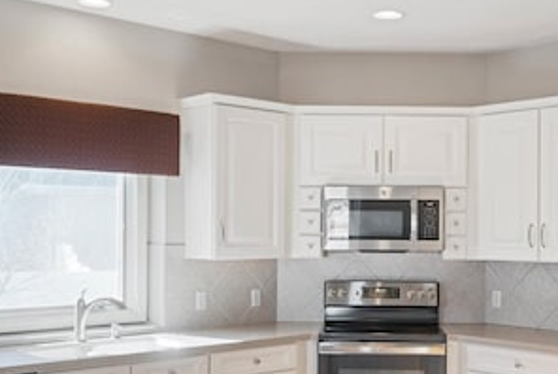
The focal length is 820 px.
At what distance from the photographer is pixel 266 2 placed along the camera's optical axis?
160 inches

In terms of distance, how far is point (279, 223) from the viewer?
478 cm

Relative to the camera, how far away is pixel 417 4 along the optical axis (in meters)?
3.98

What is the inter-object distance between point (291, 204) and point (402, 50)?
1.16 metres

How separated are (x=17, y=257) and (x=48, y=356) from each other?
2.26 feet

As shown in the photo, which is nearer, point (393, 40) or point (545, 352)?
point (545, 352)

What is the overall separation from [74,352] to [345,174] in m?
1.76

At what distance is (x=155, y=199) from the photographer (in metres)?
4.73

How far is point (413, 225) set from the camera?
4.64m

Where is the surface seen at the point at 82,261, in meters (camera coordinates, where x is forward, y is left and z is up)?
(4.51, 1.02, -0.39)

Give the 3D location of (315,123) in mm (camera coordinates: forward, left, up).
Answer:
(4795, -218, 365)

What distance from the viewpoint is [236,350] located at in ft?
13.9

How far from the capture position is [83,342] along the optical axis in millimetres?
4113

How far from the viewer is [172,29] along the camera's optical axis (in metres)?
4.71

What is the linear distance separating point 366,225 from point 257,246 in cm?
63

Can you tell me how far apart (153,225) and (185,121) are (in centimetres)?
61

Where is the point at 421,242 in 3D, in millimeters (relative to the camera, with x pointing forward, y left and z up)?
(4643, -814, -318)

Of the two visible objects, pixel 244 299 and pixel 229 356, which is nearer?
pixel 229 356

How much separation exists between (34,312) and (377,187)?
75.5 inches

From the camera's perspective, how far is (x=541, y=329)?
4.64m
